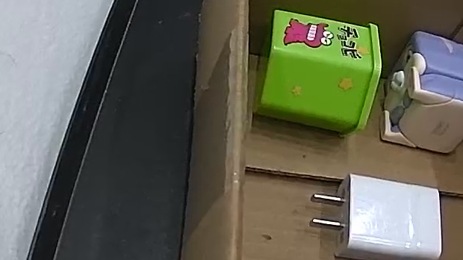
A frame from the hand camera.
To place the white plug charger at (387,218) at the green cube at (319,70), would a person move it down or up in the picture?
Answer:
Up
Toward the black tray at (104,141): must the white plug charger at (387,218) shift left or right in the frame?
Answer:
Left
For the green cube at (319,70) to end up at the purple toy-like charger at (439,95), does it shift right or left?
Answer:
Right
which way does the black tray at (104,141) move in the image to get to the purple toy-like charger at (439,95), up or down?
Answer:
Up
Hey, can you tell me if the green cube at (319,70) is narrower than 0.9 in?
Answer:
No
